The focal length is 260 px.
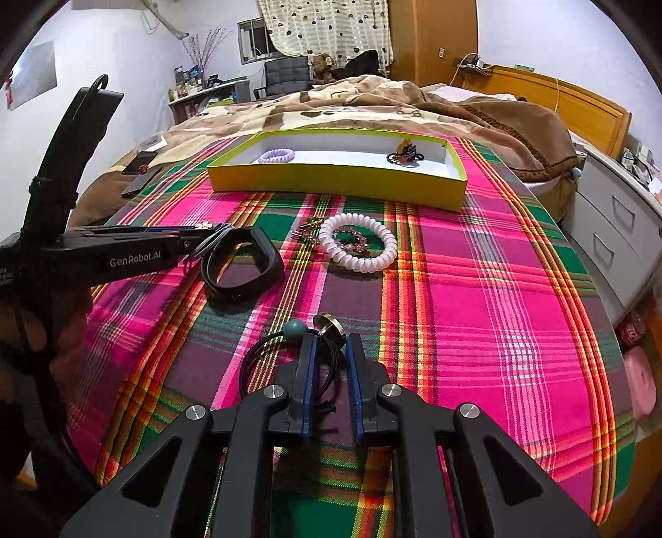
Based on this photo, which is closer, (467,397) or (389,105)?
(467,397)

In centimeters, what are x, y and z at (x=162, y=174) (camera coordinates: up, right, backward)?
(28.0, -45.0, -53.7)

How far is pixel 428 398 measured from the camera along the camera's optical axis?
0.10m

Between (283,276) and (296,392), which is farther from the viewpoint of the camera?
(283,276)

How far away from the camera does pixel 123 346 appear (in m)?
0.13

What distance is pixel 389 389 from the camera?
2.97 inches

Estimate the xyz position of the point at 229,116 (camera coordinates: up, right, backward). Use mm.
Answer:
(719, -446, -902)

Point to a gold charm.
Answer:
(329, 325)

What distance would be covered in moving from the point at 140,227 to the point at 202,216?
0.262ft

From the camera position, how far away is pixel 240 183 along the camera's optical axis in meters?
0.26

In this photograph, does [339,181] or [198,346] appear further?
[339,181]

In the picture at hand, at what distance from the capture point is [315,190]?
0.793 feet

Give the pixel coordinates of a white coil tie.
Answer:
[357,248]

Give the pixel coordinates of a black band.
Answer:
(240,264)

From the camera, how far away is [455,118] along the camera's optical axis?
0.76 meters

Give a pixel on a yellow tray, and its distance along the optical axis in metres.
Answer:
[334, 182], 0.230 metres

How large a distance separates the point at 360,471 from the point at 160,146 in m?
1.06

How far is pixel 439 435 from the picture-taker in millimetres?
60

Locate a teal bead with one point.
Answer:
(296, 331)

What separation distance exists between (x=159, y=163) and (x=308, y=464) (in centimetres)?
88.0

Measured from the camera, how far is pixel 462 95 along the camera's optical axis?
109.5cm

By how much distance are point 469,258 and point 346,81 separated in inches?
60.24
